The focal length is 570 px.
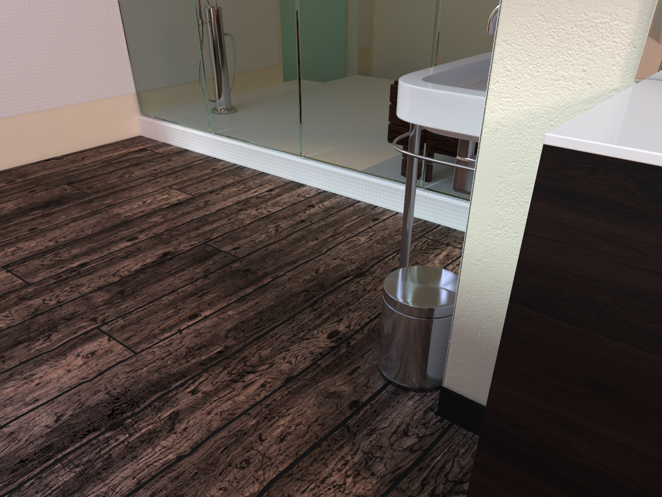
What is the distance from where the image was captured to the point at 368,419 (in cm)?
145

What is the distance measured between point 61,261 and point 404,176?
1426mm

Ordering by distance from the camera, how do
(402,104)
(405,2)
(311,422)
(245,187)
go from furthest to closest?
(245,187)
(405,2)
(311,422)
(402,104)

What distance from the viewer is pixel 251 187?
2827mm

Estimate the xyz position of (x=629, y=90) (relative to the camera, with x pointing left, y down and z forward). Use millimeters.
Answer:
(-397, -240, 760)

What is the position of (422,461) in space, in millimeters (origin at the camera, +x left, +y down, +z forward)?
(-213, 442, 1336)

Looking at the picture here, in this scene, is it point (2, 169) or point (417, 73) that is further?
point (2, 169)

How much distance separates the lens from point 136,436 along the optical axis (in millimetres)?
1401

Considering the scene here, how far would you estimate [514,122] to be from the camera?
3.25 feet

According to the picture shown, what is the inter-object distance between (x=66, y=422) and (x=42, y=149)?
225cm

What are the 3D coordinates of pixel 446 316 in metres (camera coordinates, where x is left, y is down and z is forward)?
(-0.28, 0.11, 1.39)

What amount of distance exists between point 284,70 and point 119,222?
1024mm

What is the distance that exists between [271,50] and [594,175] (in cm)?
236

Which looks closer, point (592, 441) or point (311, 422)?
point (592, 441)

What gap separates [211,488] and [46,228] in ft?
5.31

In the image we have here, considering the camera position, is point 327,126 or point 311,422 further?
point 327,126

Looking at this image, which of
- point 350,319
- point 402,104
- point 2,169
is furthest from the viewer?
point 2,169

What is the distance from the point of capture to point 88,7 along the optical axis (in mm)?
3135

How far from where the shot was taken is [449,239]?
2.32m

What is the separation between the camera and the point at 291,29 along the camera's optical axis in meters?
2.55

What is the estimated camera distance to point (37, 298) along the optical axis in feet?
6.37

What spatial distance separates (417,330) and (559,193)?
32.9 inches

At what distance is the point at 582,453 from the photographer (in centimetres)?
75
